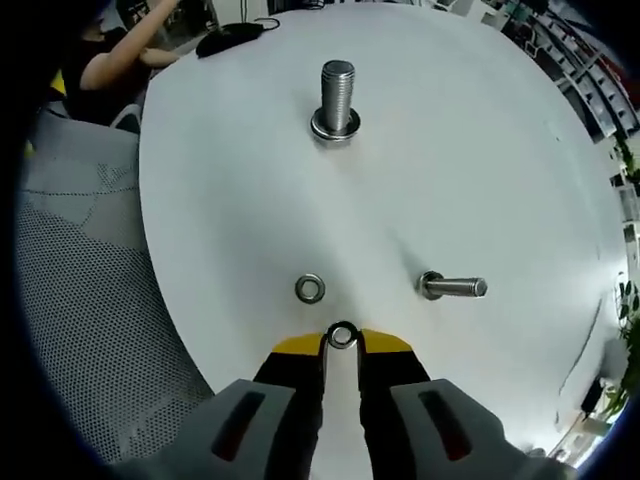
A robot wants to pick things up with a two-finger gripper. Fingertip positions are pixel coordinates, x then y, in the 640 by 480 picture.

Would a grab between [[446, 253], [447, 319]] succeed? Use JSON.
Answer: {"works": true}

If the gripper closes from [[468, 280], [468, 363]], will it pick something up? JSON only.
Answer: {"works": false, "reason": "slips"}

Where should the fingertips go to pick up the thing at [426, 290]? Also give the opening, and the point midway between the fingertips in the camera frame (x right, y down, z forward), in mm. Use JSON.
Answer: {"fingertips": [[445, 318], [449, 254]], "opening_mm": 37, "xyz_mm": [66, 27, 105]}

